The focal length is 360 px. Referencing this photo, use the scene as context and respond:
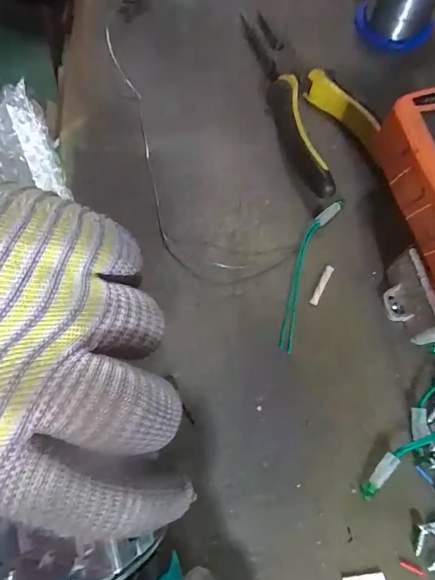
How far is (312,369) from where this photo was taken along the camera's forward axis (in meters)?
0.206

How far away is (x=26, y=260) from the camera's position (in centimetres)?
9.7

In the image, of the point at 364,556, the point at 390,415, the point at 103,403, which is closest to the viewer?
the point at 103,403

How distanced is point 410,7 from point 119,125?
24.2 centimetres

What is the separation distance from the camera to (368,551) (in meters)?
0.175

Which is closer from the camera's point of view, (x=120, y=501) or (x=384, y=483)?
(x=120, y=501)

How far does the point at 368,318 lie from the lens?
0.216 m

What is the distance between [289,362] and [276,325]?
23 millimetres

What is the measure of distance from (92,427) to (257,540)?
0.455 feet

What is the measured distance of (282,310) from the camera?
218 mm

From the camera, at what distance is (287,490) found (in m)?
0.185

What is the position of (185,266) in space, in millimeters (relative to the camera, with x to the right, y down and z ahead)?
(-20, -15, 228)

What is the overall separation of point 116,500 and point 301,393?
5.01 inches

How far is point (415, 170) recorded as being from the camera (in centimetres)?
18.2

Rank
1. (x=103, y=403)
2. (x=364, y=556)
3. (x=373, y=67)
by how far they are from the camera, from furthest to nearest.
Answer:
1. (x=373, y=67)
2. (x=364, y=556)
3. (x=103, y=403)

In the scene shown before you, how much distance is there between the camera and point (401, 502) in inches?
7.20

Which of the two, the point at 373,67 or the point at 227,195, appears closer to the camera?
the point at 227,195

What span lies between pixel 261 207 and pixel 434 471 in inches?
7.04

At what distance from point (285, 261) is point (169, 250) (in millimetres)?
75

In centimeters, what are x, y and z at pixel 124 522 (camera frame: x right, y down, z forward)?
(-2.6, 6.5, 10.1)

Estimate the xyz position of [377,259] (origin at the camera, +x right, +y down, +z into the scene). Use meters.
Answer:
(0.102, -0.019, 0.228)

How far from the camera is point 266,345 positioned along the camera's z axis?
21.1 cm

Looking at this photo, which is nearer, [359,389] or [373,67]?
[359,389]
